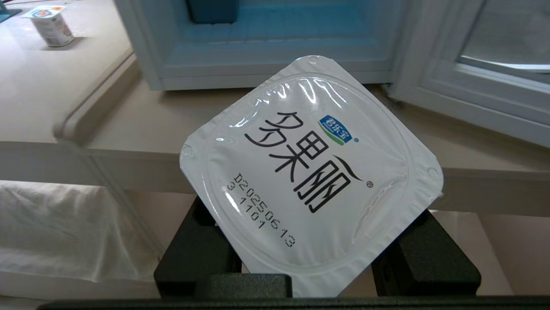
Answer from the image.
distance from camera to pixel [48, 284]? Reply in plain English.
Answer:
The camera is separated from pixel [48, 284] by 34.5 inches.
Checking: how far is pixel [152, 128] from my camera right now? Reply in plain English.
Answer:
From where the picture was taken, pixel [152, 128] is about 15.1 inches away.
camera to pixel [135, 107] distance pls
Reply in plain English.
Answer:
Pixel [135, 107] has a depth from the camera of 16.4 inches.
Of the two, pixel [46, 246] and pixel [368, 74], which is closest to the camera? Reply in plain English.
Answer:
Comparing how far pixel [46, 246] and pixel [368, 74] are from the camera, the nearer is pixel [368, 74].
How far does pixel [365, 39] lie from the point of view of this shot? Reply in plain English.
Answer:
The depth of pixel [365, 39] is 16.7 inches.
